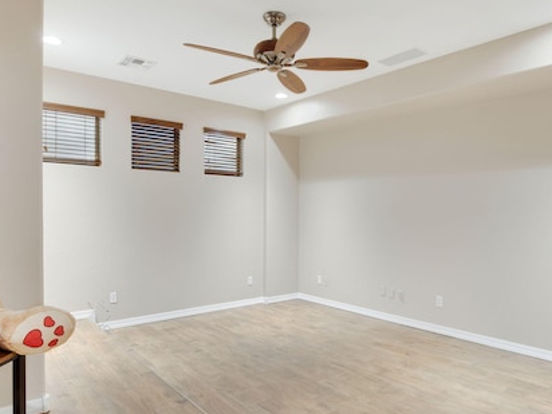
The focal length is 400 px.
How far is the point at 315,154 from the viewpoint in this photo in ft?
19.7

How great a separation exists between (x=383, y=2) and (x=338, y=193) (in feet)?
10.0

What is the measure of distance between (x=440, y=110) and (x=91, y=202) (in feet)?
13.2

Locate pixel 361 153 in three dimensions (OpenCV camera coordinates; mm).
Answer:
(1133, -702, 5370)

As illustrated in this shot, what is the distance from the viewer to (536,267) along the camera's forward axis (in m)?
3.75

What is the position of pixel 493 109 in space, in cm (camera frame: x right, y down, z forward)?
(221, -98, 410)

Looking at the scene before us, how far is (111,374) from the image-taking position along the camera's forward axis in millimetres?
3099

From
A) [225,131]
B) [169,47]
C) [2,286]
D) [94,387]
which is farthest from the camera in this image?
[225,131]

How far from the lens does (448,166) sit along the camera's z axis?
4.46 meters

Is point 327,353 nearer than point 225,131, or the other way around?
point 327,353

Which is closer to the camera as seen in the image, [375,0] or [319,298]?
[375,0]

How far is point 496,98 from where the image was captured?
160 inches

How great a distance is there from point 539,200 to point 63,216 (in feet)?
15.7

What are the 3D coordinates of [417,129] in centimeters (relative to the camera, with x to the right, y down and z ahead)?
(166, -90, 475)

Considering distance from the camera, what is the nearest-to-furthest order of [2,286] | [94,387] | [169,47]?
1. [2,286]
2. [94,387]
3. [169,47]

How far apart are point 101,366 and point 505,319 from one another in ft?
12.3

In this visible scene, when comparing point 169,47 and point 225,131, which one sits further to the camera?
point 225,131

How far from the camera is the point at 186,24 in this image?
10.8 feet

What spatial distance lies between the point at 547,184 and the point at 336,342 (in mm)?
2512

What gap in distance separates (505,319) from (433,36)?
109 inches

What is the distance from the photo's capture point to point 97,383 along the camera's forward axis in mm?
2911

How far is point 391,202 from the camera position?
16.4 feet

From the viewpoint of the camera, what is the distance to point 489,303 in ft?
13.3
